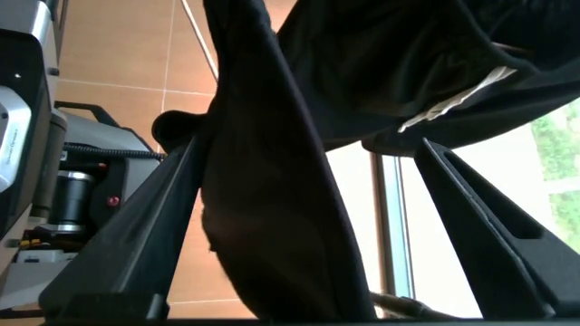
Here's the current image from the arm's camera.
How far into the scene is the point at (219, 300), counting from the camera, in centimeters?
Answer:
About 109.9 centimeters
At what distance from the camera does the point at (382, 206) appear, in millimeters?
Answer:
About 1309 millimeters
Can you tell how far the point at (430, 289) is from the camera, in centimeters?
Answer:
About 125.9 centimeters
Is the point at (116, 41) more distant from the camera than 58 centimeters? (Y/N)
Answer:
Y
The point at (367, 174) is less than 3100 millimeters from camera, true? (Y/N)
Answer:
Y
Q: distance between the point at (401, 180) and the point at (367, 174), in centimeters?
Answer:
About 15.7 centimeters
